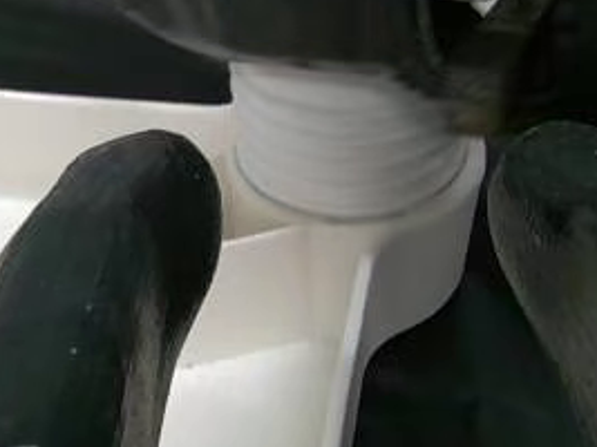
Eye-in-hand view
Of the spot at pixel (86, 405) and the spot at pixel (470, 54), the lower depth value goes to the spot at pixel (86, 405).
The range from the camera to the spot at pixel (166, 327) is 81 mm.
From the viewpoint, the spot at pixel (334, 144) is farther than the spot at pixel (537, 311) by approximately 66 mm.
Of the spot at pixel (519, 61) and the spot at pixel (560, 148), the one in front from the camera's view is the spot at pixel (560, 148).
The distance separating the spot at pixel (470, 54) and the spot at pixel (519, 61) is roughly 7 mm.
